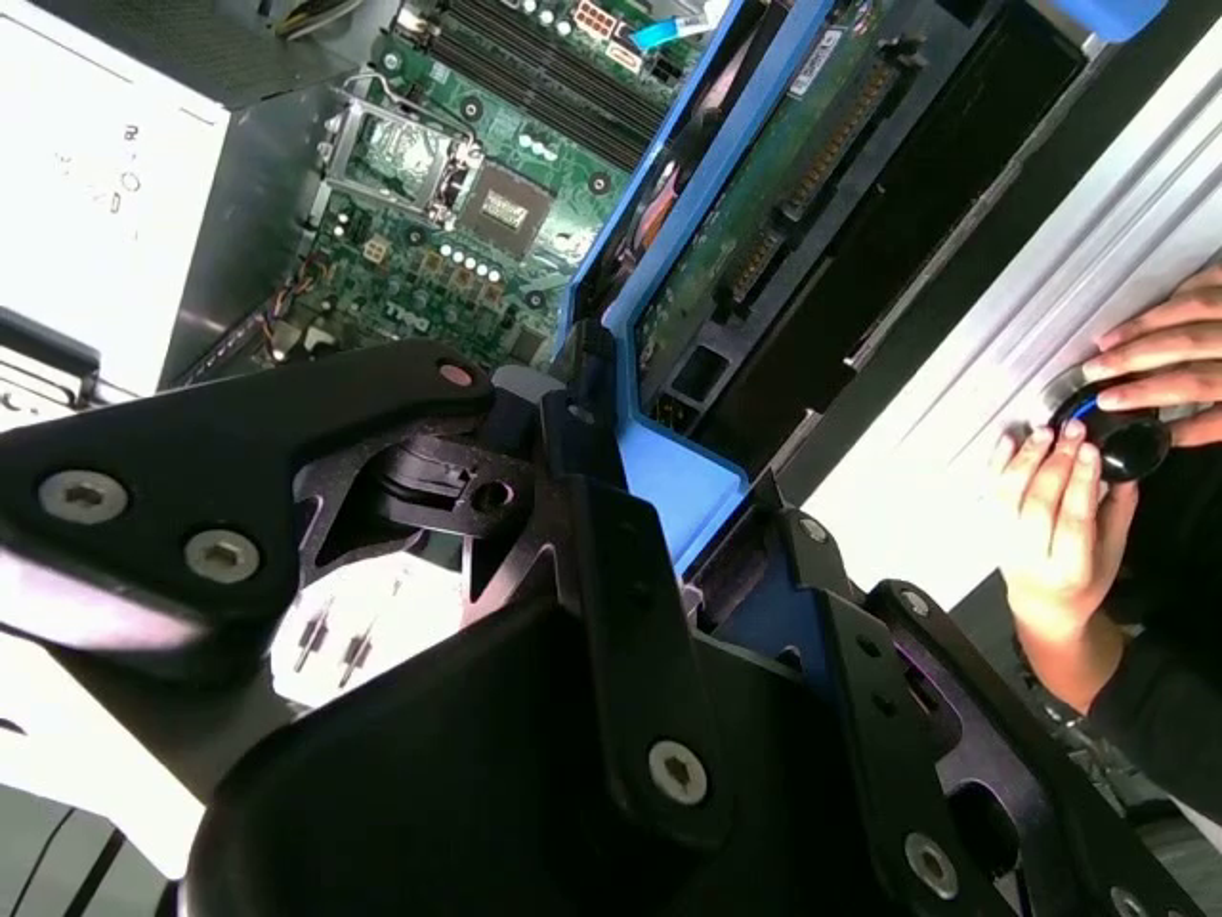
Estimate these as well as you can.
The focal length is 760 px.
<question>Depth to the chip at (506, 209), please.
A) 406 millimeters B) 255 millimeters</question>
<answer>A</answer>
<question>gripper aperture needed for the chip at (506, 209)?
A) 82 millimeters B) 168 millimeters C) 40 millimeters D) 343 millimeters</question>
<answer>C</answer>
